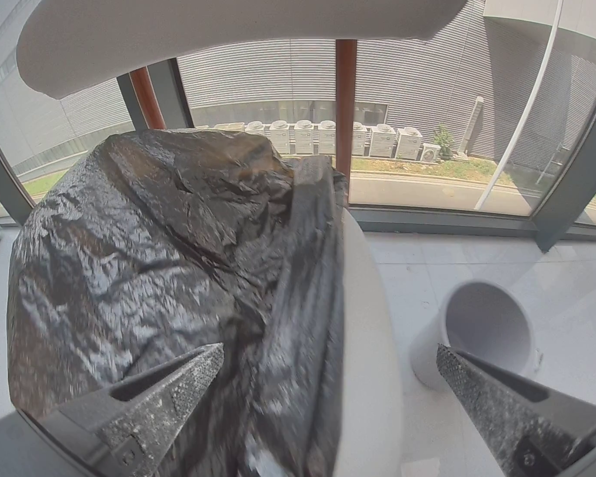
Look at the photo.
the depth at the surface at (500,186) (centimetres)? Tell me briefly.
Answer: About 66.9 centimeters.
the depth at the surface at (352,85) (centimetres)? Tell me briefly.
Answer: About 24.3 centimeters.
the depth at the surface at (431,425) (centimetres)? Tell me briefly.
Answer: About 38.6 centimeters.
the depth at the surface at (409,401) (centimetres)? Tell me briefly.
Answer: About 43.5 centimeters.
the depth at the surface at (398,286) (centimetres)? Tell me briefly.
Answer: About 64.9 centimeters.
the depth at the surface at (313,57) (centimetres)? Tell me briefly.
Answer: About 47.6 centimeters.
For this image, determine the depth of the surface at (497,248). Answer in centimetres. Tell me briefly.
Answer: Maybe 70.6 centimeters.
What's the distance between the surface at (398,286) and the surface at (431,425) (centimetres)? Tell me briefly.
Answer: My estimate is 40.4 centimeters.
